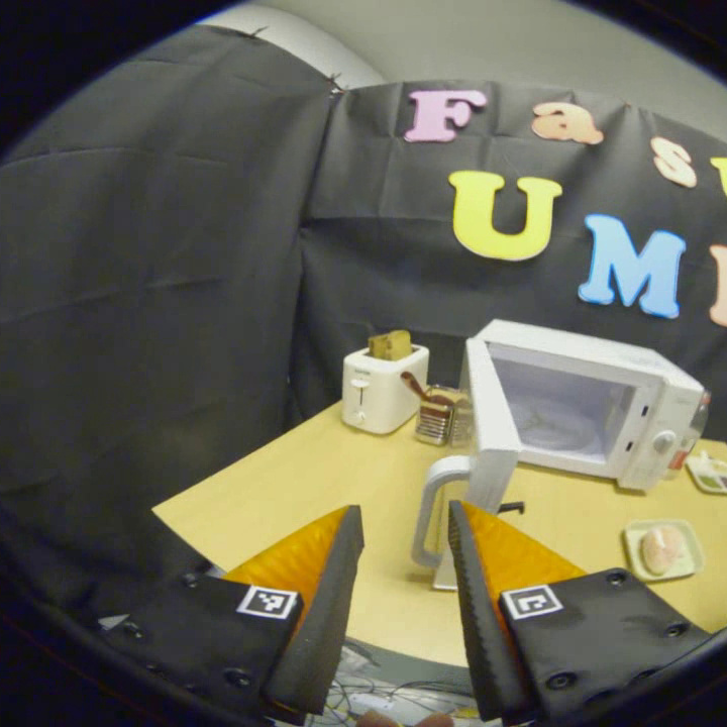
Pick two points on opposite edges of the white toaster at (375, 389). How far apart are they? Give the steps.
Real span ≈ 14.8 cm
Opposite edges: (342, 389), (411, 389)
Span in the image = 411 − 342 = 69 px
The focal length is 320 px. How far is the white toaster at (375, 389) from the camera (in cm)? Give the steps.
Depth = focal length × real span ÷ span in the image = 320 × 14.8 ÷ 69 = 68.6 cm
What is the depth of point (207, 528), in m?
0.343
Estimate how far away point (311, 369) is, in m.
1.125
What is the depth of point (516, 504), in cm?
26.5
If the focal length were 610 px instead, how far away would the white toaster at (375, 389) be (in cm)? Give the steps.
Depth = focal length × real span ÷ span in the image = 610 × 14.8 ÷ 69 = 130.8 cm
